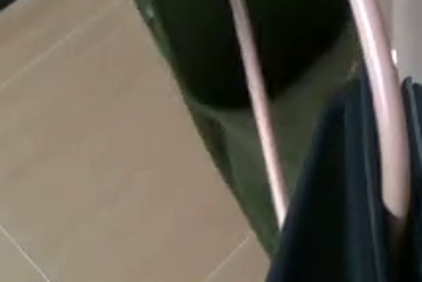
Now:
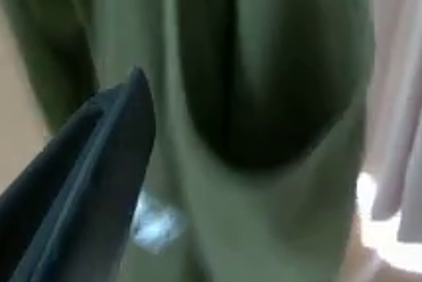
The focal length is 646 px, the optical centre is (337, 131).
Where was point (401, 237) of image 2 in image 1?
out of view
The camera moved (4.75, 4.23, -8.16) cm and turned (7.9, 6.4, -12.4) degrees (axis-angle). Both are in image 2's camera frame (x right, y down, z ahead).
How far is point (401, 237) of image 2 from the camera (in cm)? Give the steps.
Same point in image 1: out of view, so can't triangulate
Estimated depth: about 131.6 cm
